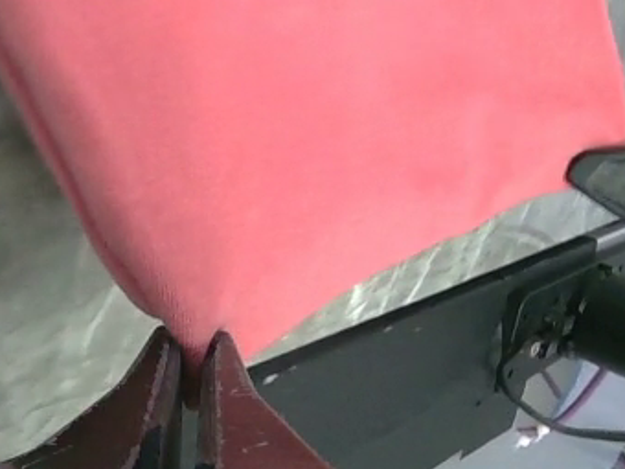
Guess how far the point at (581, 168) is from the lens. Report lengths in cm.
30.2
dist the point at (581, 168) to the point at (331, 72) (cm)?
12.5
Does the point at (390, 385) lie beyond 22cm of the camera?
Yes.
